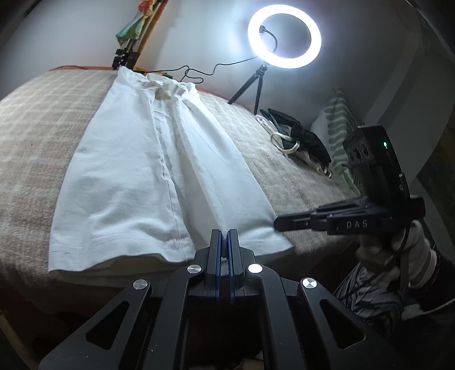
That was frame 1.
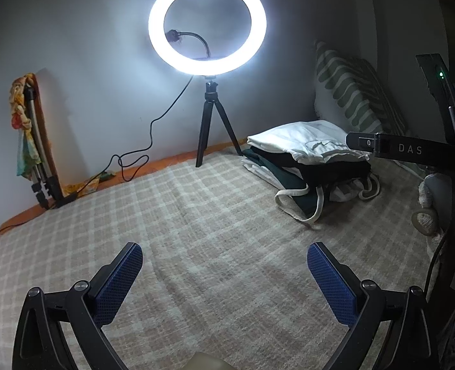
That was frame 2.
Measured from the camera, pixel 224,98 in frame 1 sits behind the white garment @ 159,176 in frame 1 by 18.5 inches.
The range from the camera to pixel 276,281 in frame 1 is 2.7 inches.
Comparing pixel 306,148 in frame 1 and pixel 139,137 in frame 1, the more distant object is pixel 306,148 in frame 1.
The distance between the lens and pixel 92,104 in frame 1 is 8.2 inches.
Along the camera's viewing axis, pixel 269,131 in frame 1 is 20.6 inches out.
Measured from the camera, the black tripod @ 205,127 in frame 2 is 18.6 inches away.
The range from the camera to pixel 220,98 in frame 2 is 22.1 inches.
